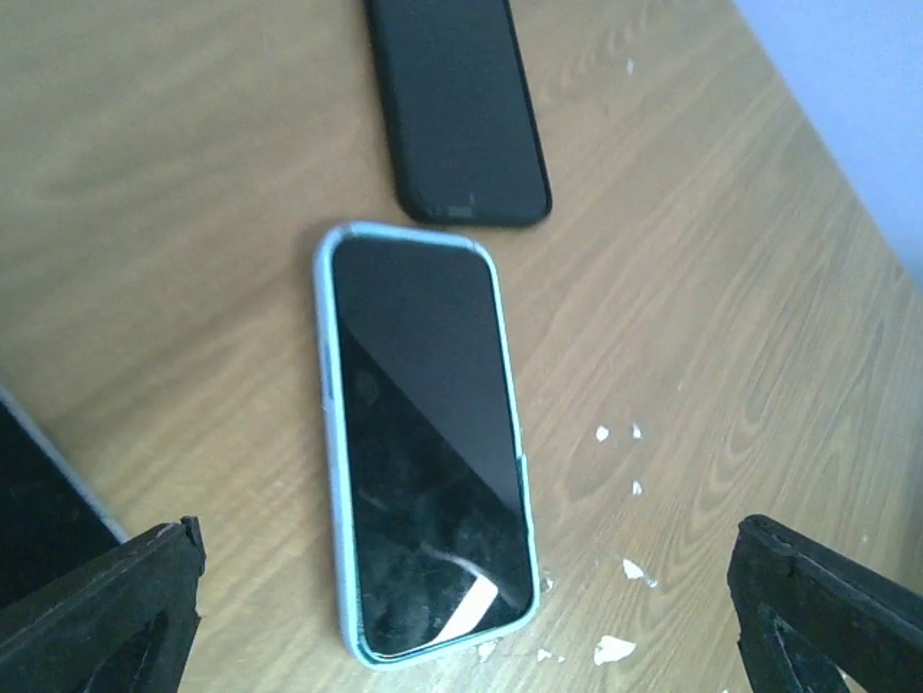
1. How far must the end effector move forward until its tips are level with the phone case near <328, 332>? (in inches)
Moving straight along its axis, the tool tip reaches the level of the phone case near <328, 332> after 4.2 inches.
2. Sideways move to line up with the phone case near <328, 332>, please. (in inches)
With respect to the gripper tips, the lateral displacement of the phone case near <328, 332> is 1.8 inches left.
